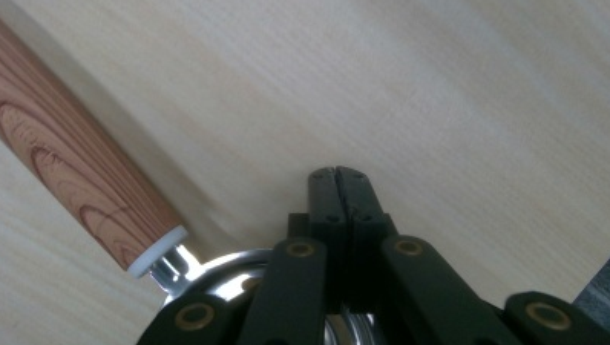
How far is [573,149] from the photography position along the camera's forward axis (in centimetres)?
11.7

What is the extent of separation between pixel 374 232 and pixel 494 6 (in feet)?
0.296

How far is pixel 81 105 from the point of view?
0.360 ft

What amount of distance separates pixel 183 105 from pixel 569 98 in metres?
0.133

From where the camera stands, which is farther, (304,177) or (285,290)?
(304,177)

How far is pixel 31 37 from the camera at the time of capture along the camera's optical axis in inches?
4.28

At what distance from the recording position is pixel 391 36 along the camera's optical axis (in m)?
0.111

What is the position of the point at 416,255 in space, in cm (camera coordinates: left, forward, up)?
(-2.3, 7.0, -1.7)

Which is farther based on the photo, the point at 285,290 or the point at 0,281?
the point at 0,281

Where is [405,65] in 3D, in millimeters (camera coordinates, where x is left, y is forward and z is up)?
(-34, 113, 36)

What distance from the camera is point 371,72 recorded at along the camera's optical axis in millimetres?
113

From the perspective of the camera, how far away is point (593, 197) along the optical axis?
0.119m

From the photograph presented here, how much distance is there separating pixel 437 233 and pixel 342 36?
3.03 inches

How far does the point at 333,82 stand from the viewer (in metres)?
0.113

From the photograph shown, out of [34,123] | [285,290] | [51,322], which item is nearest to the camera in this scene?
[285,290]

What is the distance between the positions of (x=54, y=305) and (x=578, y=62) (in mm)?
202

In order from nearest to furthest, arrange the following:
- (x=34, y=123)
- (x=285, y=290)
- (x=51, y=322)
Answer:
(x=285, y=290)
(x=34, y=123)
(x=51, y=322)

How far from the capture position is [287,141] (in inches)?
4.51

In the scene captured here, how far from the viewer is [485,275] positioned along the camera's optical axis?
0.404ft

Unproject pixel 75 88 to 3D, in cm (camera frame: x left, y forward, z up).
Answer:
(7.7, 11.0, 2.8)

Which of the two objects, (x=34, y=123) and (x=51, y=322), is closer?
(x=34, y=123)

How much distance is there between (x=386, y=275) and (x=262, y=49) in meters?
0.081
